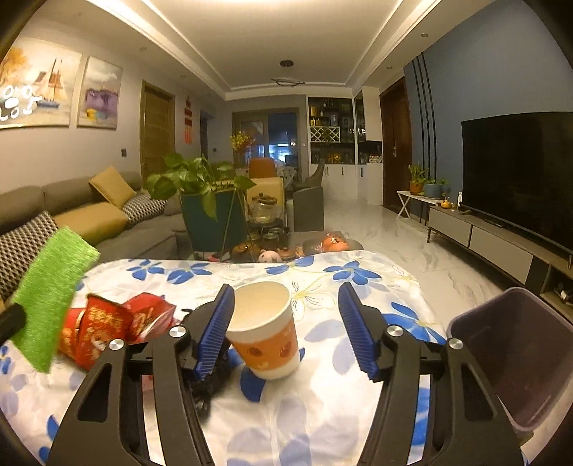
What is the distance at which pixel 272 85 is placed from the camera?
154.18 inches

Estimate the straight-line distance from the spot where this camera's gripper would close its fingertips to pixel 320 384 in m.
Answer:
0.101

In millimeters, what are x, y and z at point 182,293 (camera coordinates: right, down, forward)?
(-175, 98, 337)

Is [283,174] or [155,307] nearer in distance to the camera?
[155,307]

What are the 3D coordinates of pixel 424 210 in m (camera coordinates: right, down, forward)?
(1.799, -0.333, 2.469)

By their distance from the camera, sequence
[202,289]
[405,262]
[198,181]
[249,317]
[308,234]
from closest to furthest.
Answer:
1. [249,317]
2. [202,289]
3. [198,181]
4. [308,234]
5. [405,262]

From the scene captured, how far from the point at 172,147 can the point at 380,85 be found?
3.842 m

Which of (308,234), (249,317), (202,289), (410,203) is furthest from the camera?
(410,203)

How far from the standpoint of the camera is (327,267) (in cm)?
39.4

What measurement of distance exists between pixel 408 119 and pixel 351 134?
5.656 ft

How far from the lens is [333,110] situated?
13.774 feet

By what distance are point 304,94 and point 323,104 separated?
1.553ft

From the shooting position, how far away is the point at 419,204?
8.544ft

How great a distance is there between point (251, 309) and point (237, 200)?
1.286 ft

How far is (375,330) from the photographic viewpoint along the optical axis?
75mm

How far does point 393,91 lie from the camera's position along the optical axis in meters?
2.909

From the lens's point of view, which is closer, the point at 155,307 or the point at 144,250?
the point at 155,307

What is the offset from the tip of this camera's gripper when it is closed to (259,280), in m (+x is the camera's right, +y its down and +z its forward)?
(-0.048, 0.040, 0.248)

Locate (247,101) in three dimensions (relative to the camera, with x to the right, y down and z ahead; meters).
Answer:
(-0.871, -2.984, 4.240)

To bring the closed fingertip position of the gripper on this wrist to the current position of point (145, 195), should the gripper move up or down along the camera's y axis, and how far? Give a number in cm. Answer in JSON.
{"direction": "up", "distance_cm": 41.9}

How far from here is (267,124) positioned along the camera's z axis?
14.618 feet

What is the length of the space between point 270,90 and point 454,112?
370.7 centimetres

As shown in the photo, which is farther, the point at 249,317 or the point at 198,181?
the point at 198,181

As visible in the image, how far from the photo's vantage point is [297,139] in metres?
4.499

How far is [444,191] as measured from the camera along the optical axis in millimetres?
2045

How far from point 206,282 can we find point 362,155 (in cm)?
459.0

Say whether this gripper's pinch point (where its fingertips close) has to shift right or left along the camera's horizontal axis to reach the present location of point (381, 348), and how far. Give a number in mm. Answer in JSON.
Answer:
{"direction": "right", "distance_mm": 33}
